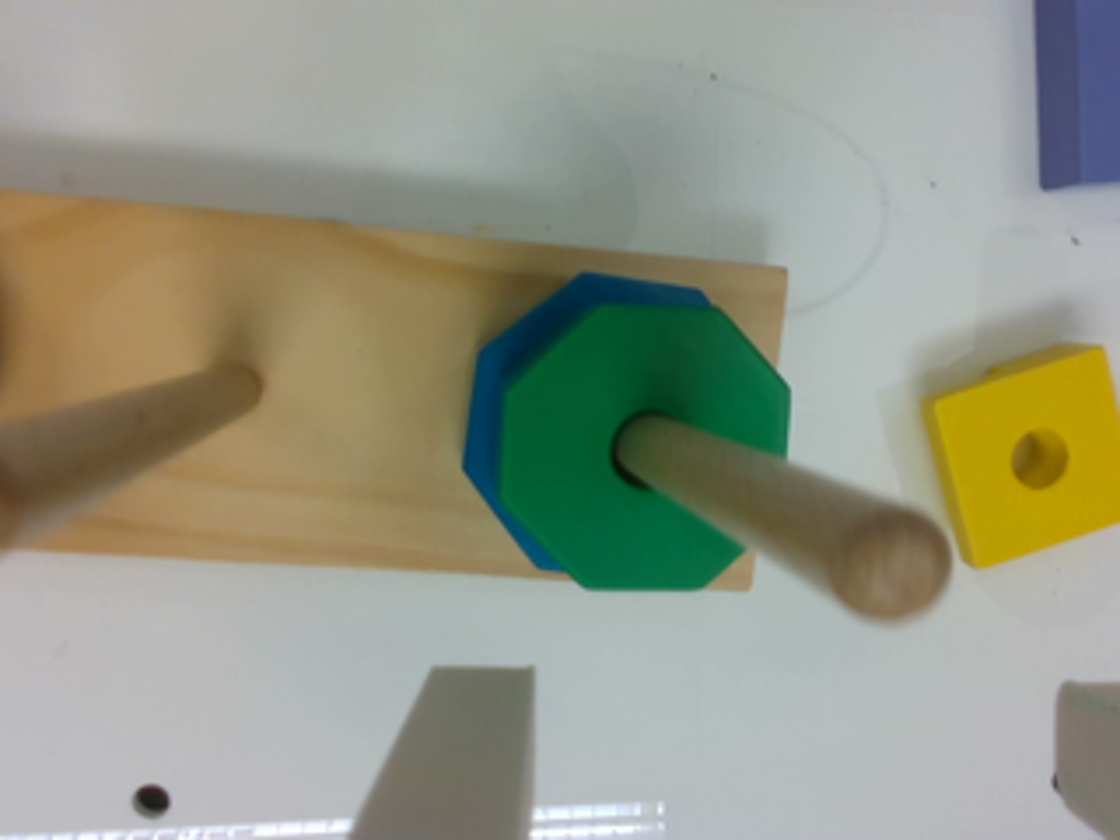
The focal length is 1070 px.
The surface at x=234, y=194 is 0 centimeters above the table.
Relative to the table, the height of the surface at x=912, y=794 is 0 centimeters.
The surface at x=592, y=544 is 8 centimeters above the table.
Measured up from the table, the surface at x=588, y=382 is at 8 centimeters.
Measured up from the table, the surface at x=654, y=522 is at 8 centimeters.
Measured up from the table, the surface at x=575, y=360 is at 8 centimeters.
